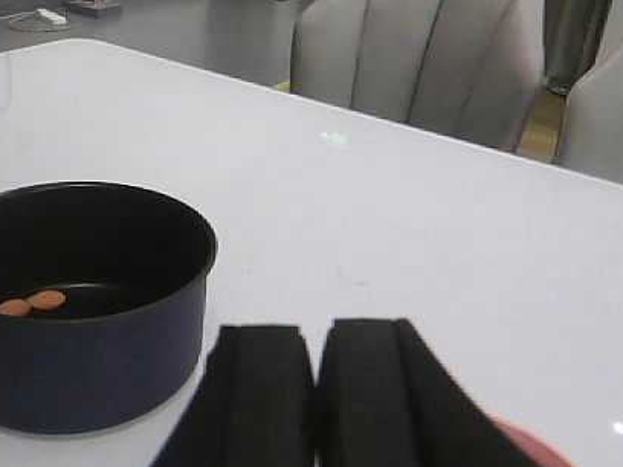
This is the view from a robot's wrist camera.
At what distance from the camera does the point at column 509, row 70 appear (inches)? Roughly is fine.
51 in.
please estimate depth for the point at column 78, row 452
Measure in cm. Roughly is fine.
Close to 43 cm.
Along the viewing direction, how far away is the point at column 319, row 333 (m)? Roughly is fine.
0.56 m, roughly.
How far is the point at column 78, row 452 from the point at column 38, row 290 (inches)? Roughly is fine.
Somewhere around 6 in.
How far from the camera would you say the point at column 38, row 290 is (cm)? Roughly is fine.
Roughly 55 cm.
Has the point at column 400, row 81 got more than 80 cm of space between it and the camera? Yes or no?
yes
